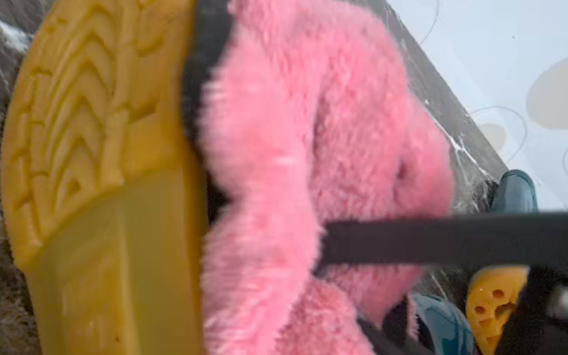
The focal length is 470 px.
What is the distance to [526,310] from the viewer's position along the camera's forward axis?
114 mm

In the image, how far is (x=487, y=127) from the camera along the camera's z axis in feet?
2.38

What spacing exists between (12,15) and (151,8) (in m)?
0.10

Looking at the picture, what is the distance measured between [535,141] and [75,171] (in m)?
0.73

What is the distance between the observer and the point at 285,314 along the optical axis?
8.9cm

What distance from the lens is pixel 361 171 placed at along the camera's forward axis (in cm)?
12.0

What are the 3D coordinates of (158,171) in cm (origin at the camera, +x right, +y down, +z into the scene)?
(-2.9, -0.1, 10.6)

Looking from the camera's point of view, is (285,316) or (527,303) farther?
(527,303)

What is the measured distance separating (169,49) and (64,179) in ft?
0.14

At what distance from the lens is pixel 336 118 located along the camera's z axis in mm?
119

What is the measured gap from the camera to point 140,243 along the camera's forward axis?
10.4 centimetres

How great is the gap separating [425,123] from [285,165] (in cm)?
5.0

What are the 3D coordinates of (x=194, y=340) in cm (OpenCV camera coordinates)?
(-1.8, 3.1, 9.2)

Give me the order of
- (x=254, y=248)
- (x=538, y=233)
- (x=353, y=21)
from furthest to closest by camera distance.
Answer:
(x=353, y=21)
(x=538, y=233)
(x=254, y=248)

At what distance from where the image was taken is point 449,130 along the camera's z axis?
58.0 centimetres

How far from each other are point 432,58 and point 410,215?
0.58m

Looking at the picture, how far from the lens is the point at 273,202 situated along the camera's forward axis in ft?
0.31

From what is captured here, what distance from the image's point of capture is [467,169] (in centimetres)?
57.8

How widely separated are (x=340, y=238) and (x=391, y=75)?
0.04 metres

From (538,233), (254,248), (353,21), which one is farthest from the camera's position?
(353,21)

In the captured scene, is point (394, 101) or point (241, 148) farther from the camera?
point (394, 101)

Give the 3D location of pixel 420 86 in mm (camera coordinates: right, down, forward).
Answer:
(137, -88, 559)

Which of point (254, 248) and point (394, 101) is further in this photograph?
point (394, 101)
